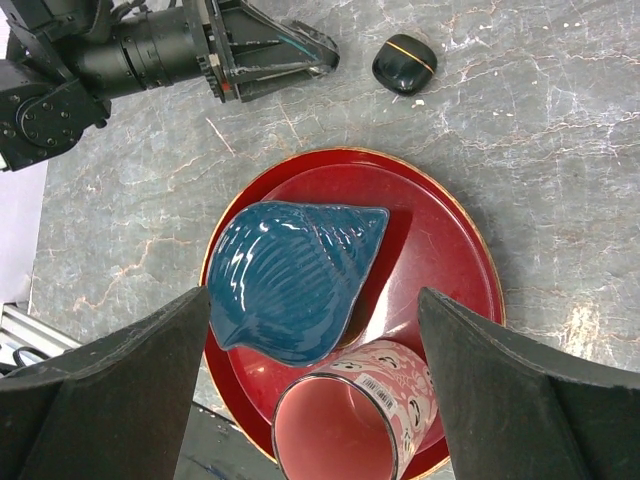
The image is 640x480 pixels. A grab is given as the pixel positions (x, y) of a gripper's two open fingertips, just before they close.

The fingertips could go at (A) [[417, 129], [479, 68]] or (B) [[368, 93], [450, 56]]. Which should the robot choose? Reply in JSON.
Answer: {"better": "B", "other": "misses"}

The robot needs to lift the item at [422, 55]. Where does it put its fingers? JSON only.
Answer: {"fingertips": [[381, 100], [433, 37]]}

